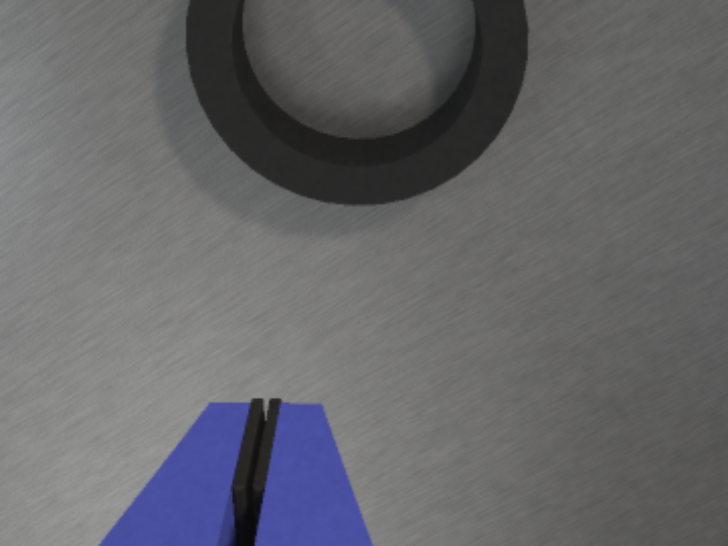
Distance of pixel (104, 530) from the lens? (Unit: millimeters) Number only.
414
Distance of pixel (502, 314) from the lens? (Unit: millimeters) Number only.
355
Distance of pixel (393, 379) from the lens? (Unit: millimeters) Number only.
371
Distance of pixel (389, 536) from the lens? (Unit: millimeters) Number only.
414
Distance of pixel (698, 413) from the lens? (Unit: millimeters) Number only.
377
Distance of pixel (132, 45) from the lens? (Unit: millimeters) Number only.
305
